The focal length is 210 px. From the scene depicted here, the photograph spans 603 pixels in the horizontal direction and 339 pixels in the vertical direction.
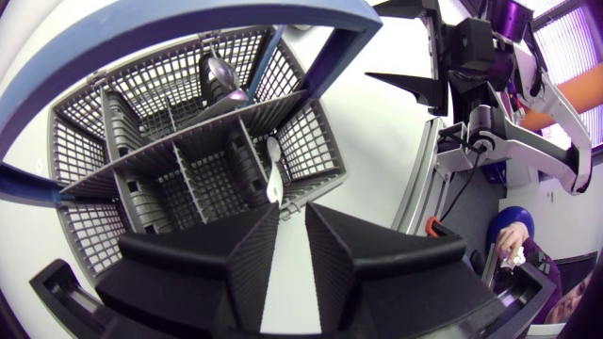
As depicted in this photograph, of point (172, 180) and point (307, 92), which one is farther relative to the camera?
point (172, 180)

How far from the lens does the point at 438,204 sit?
309 millimetres

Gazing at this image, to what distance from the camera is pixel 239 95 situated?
143 millimetres

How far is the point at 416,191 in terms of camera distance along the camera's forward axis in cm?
30.3

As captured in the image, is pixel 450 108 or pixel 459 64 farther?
pixel 450 108

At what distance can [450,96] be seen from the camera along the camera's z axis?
1.561ft

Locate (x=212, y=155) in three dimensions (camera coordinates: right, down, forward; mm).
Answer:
(-92, 3, 232)

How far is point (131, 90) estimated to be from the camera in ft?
0.484

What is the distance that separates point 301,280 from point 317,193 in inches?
6.54

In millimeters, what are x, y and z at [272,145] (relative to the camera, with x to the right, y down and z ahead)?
(-22, -9, 232)

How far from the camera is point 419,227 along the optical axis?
10.99 inches

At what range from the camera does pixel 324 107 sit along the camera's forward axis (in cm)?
16.3

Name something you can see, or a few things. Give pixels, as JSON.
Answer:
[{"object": "white utensil", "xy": [274, 174]}, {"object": "metal spoon", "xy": [219, 76]}]

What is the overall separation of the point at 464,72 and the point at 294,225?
0.273 meters

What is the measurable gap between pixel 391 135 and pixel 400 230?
0.531ft

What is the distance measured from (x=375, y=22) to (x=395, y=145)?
1.004 feet

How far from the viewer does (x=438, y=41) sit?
0.172 metres

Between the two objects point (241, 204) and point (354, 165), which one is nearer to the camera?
point (241, 204)
